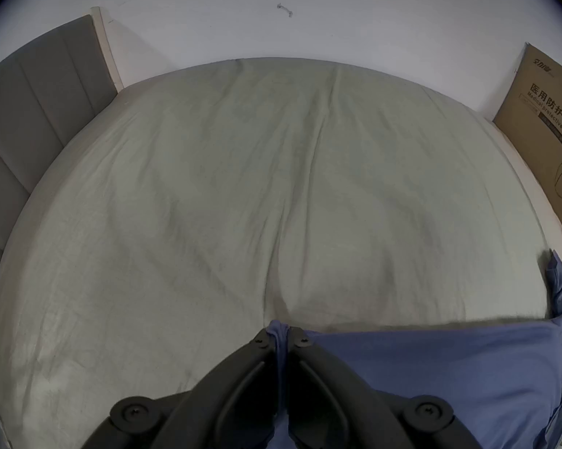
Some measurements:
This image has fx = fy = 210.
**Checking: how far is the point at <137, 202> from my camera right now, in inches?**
Estimated at 7.1 inches.

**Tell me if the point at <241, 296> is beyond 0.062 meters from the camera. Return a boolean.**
true

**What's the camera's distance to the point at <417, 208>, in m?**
Roughly 0.182 meters.

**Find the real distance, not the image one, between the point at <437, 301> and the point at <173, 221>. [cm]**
Estimated: 23.7 centimeters.

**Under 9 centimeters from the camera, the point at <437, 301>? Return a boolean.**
false

